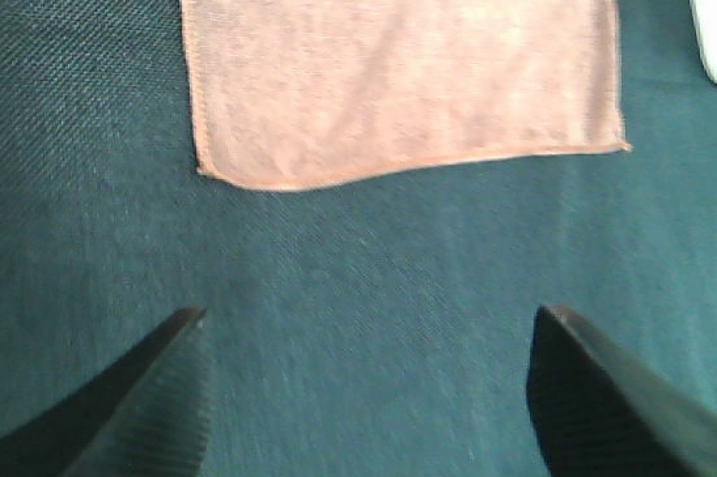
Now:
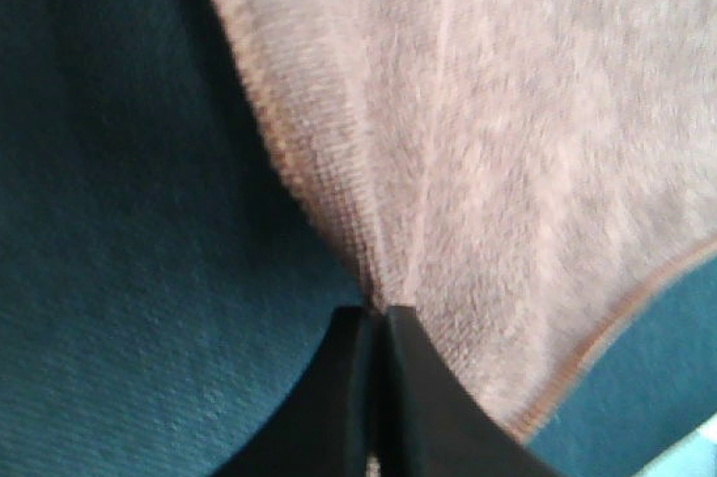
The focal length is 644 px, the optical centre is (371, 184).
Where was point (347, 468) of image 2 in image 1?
on the gripper
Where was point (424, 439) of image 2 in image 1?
on the gripper
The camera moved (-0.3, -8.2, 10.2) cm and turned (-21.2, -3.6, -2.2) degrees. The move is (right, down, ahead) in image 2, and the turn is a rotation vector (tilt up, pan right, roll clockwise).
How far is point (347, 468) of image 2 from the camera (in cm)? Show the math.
Match in image 1: it moves with the camera, so can't triangulate
Estimated depth ≈ 6.9 cm
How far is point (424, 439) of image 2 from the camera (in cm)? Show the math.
Match in image 1: it moves with the camera, so can't triangulate
Estimated depth ≈ 7.5 cm
